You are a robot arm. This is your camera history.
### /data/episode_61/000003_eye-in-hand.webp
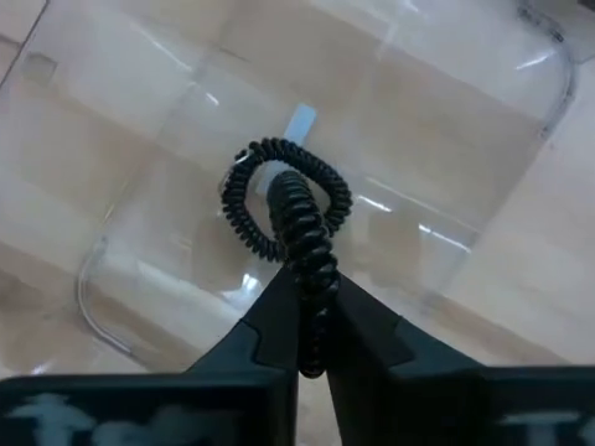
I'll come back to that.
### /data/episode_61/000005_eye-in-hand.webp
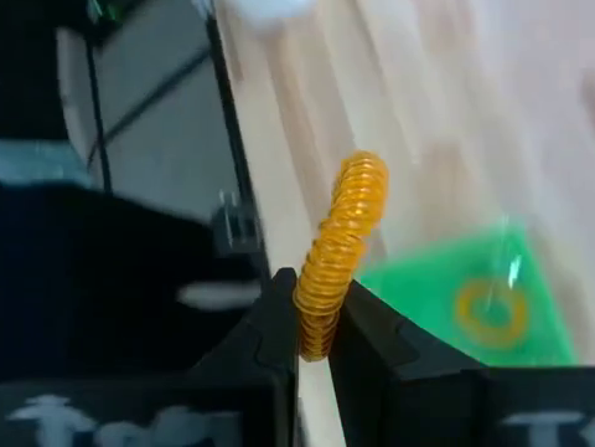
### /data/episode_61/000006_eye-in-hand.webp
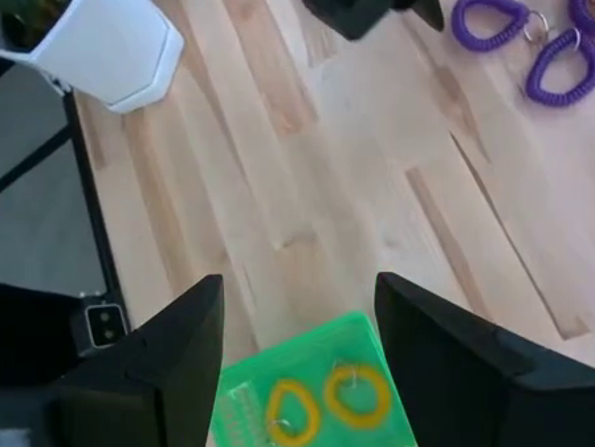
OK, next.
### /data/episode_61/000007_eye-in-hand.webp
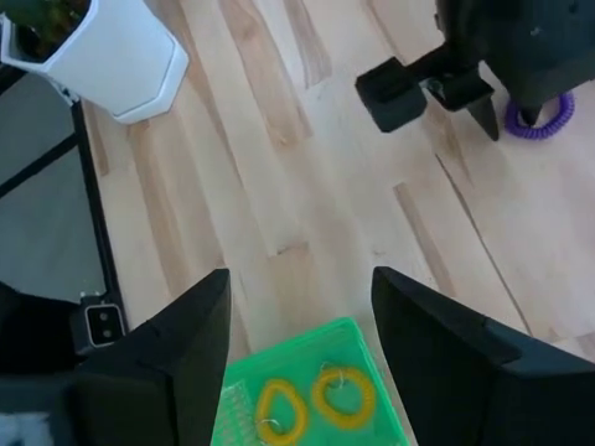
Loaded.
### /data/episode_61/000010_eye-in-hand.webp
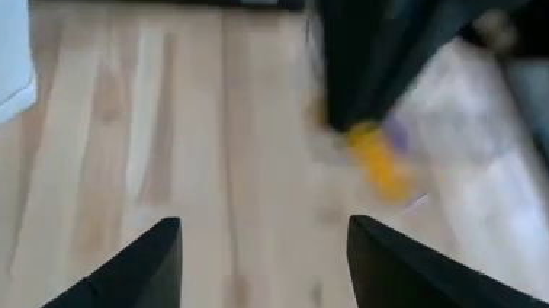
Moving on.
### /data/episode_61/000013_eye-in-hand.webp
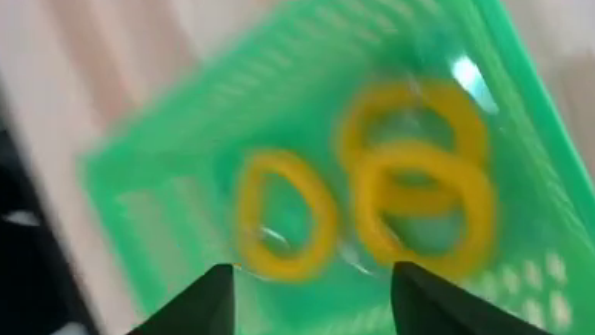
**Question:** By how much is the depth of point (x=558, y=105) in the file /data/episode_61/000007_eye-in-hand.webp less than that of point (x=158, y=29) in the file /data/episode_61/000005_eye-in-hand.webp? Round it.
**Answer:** 1.71 m

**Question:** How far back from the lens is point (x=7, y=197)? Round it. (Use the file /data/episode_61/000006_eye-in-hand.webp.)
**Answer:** approximately 1.89 m

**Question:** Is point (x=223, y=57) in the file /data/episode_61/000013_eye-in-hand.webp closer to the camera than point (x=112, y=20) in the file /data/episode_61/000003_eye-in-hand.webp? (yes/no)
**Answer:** yes

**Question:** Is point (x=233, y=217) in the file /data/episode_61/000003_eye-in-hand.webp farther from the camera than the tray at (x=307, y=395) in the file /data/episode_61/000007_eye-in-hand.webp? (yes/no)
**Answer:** no

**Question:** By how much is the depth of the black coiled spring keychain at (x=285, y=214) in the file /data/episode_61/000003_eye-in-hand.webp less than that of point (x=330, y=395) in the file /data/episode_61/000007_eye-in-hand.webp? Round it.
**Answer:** 0.24 m

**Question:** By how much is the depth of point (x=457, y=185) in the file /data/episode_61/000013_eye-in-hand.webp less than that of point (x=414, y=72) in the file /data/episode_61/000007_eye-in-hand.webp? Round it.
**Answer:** 0.10 m

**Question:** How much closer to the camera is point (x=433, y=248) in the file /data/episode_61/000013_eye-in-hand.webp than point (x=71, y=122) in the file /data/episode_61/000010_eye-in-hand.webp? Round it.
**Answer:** 0.28 m

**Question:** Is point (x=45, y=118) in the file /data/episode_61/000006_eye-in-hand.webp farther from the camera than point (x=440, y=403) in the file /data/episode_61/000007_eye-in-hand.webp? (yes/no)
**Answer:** yes

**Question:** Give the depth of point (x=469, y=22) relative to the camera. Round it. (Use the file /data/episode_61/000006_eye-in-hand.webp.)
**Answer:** approximately 0.35 m

